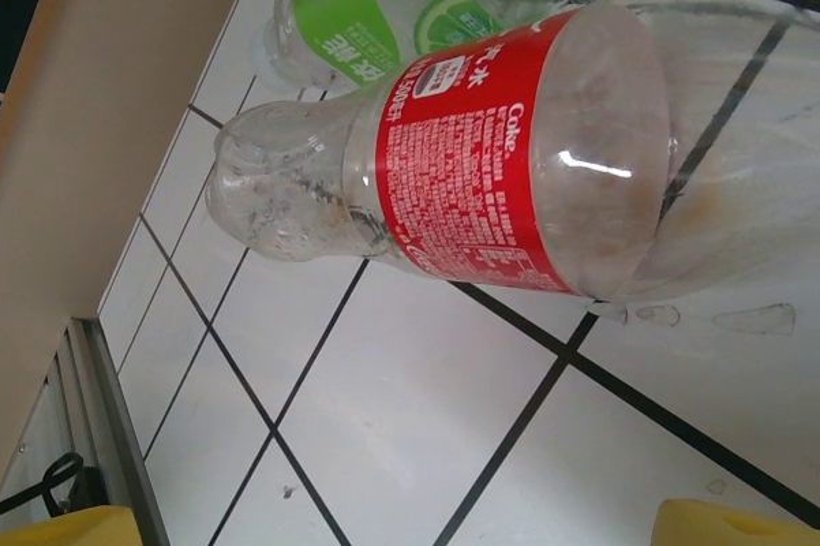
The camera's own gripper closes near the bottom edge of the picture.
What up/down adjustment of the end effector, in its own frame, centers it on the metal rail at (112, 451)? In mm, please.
168 mm down
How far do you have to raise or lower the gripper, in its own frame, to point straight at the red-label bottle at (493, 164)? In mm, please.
55 mm up
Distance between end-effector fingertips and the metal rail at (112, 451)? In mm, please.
343 mm
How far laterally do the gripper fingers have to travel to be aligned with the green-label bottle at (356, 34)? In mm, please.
12 mm to the left
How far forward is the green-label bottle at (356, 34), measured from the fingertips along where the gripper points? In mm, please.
148 mm
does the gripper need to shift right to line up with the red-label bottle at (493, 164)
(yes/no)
yes
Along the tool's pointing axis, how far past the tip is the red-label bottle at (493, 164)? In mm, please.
40 mm
